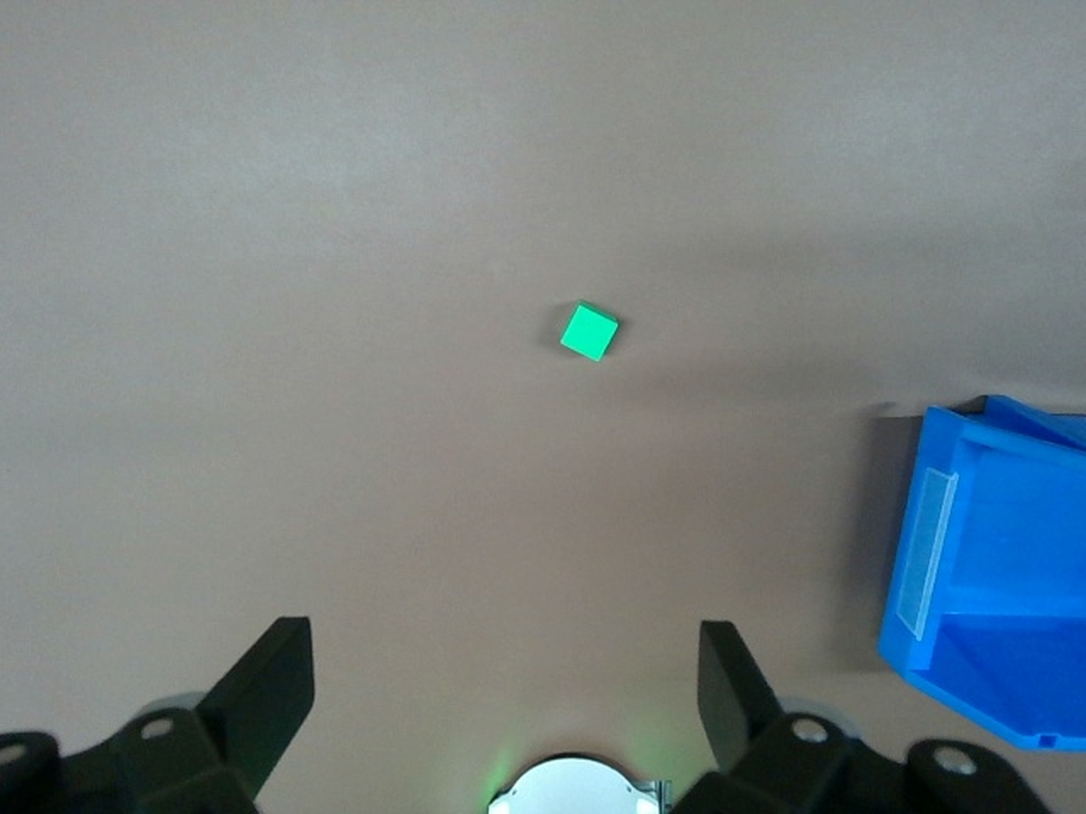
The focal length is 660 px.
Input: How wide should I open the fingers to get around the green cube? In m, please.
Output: 0.035 meters.
